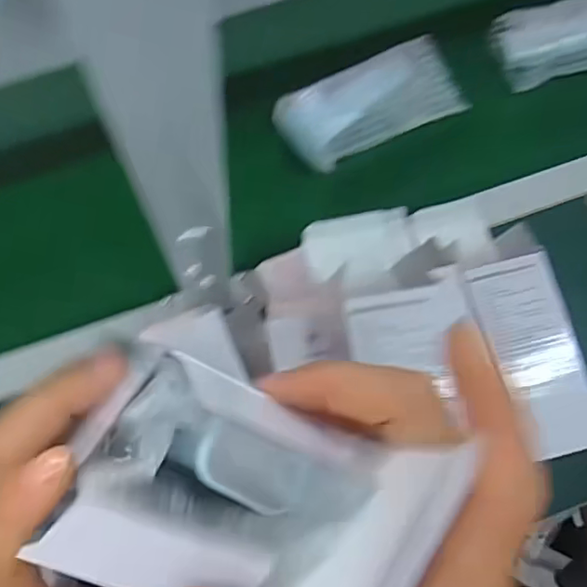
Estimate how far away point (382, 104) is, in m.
0.625
